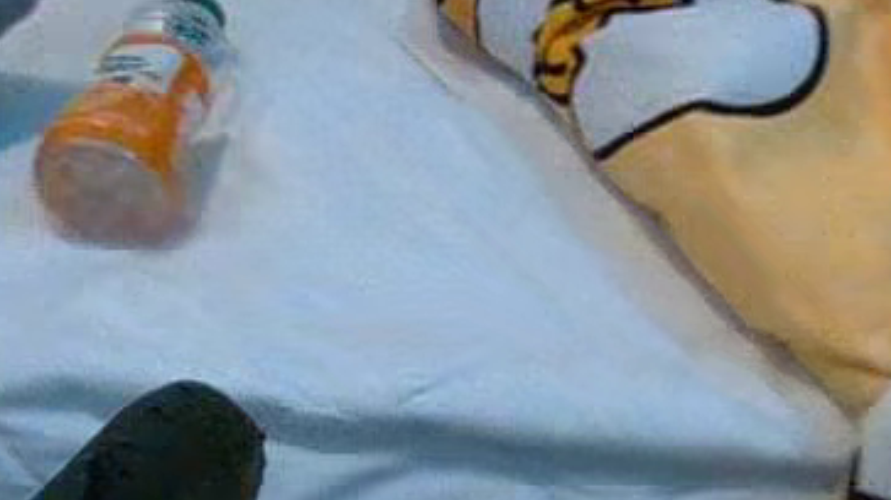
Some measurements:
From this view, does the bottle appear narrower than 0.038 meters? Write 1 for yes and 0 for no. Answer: 0
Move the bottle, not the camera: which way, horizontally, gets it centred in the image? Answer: Right.
